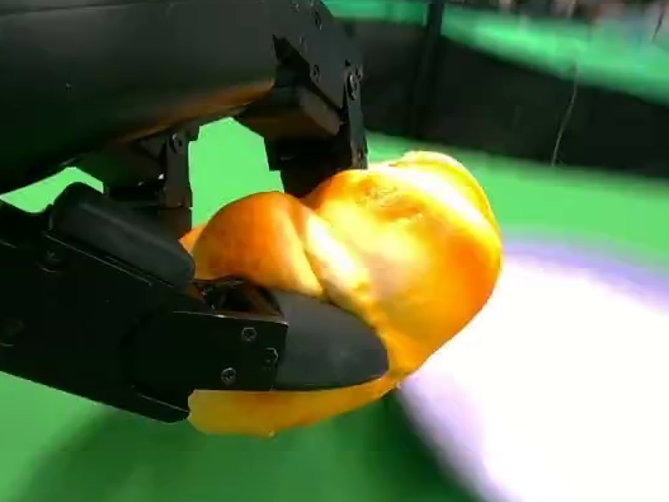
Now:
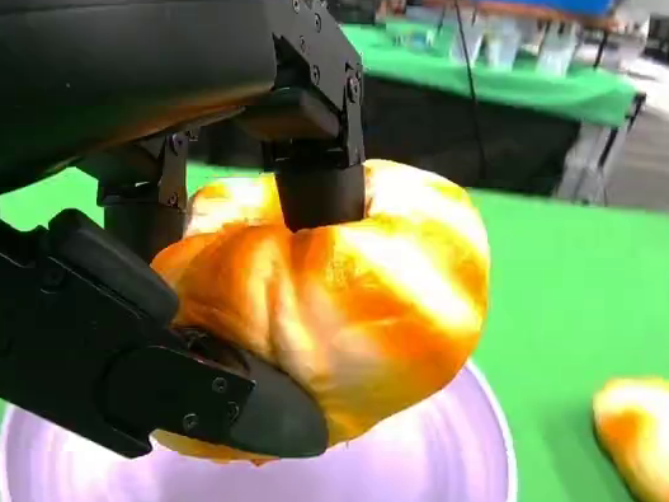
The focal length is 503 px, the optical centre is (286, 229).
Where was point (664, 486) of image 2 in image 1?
out of view
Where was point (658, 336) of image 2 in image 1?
out of view
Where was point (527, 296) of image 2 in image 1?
out of view
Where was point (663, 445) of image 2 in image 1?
out of view
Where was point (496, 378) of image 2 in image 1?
out of view
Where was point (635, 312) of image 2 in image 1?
out of view
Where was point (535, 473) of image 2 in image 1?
out of view
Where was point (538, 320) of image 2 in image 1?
out of view
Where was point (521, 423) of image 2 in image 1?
out of view
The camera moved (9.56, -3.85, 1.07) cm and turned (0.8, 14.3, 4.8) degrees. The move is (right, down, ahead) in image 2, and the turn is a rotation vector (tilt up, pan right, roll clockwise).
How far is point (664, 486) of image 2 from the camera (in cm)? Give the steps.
In image 1: out of view, so can't triangulate
Estimated depth ~ 19.1 cm
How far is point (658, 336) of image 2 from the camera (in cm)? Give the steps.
In image 1: out of view, so can't triangulate
Estimated depth ~ 32.8 cm
